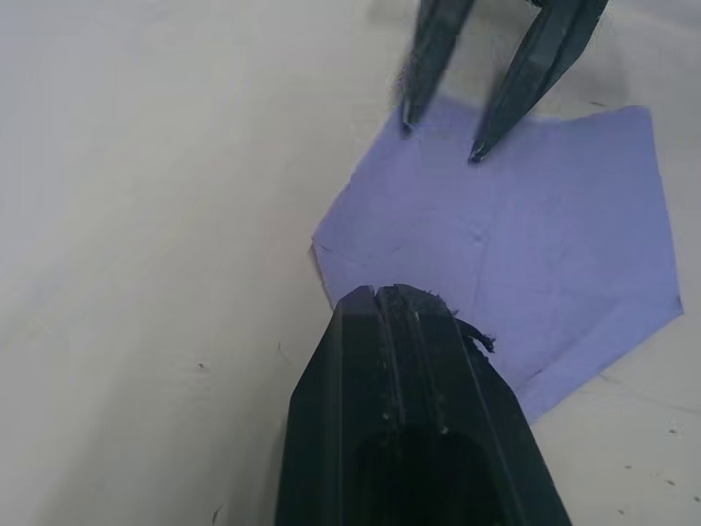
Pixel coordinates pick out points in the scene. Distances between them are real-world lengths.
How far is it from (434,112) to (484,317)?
0.067 meters

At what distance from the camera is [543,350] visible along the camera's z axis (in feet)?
0.313

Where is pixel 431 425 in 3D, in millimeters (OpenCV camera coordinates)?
(11, 22, 57)

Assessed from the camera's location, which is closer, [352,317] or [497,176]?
[352,317]

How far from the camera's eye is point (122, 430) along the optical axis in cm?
8.4

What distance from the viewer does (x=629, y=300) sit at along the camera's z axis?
0.100 metres

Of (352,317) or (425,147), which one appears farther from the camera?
(425,147)

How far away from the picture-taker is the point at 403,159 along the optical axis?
0.122 metres

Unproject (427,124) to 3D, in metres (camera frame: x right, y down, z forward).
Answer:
(0.023, -0.041, 0.129)

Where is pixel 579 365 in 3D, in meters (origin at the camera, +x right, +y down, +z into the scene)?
(0.050, 0.023, 0.093)

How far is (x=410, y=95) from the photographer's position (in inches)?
5.25

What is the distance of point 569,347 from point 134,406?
9.4 centimetres

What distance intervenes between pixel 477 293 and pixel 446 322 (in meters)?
0.036

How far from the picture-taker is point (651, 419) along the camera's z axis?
3.49 inches

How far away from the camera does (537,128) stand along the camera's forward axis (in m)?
0.130

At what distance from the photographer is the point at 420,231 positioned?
110 mm

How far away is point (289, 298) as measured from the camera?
0.326 feet

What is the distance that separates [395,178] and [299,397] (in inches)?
2.82

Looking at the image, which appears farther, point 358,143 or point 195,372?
point 358,143

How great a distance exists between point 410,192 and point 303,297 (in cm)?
4.1
